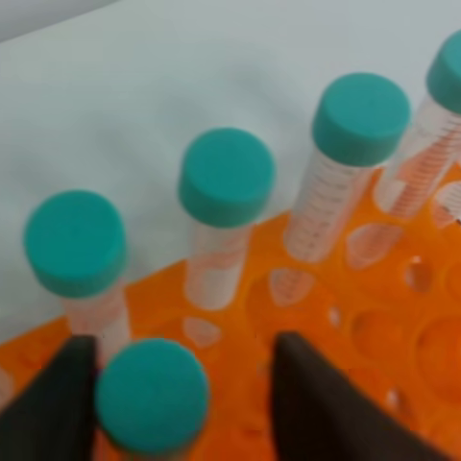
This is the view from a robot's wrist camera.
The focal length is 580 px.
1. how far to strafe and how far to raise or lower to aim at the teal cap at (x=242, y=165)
Right 0.018 metres and up 0.029 metres
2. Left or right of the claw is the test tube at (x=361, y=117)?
Right
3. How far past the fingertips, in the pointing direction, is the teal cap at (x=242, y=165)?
About 0.059 metres
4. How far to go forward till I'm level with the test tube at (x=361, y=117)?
About 0.063 metres
